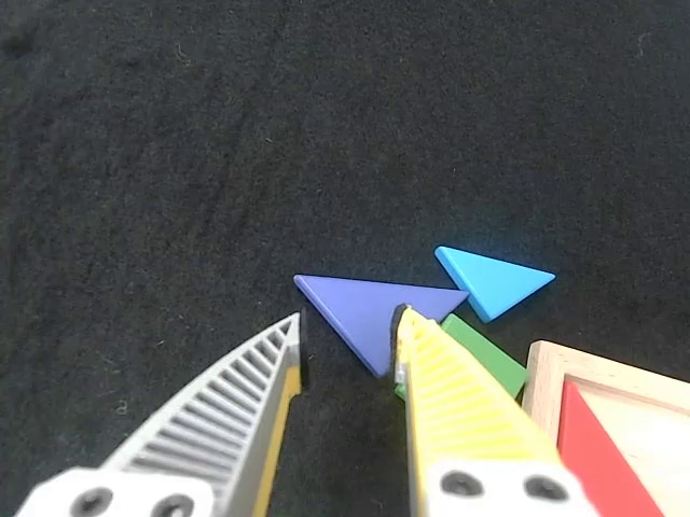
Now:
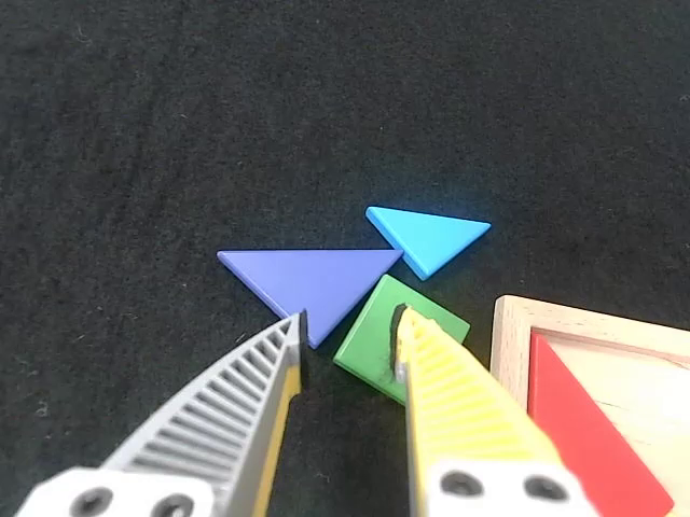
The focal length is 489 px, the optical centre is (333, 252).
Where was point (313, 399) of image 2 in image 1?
[374, 427]
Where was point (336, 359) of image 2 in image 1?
[398, 390]
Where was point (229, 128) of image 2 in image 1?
[310, 156]
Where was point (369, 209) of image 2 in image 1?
[439, 248]
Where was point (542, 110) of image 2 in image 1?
[611, 167]
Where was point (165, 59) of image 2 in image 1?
[256, 84]
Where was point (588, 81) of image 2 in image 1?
[657, 142]
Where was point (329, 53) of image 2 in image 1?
[409, 92]
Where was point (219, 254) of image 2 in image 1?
[295, 277]
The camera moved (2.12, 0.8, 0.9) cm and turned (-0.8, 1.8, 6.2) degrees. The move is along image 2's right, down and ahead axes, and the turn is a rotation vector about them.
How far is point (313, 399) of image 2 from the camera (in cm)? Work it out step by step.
Same point in image 1: (374, 427)
Lens distortion: small
Without the rotation = (374, 427) rotated by (0.8, -1.8, -6.2) degrees = (377, 414)
Parallax in x = 377 - 313 = 64 px
Pixels from centre = 377 - 333 = 44 px
Depth = (focal length * move right - pixels from centre * move ahead) / parallax = (489 * 2.12 - 44 * 0.9) / 64 = (1036.68 - 39.6) / 64 = 997.08 / 64 = 15.6 cm
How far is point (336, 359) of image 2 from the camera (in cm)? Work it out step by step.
Same point in image 1: (398, 390)
Lens distortion: small
Without the rotation = (398, 390) rotated by (0.8, -1.8, -6.2) degrees = (396, 375)
Parallax in x = 396 - 336 = 60 px
Pixels from centre = 396 - 333 = 63 px
Depth = (focal length * move right - pixels from centre * move ahead) / parallax = (489 * 2.12 - 63 * 0.9) / 60 = (1036.68 - 56.7) / 60 = 979.98 / 60 = 16.3 cm
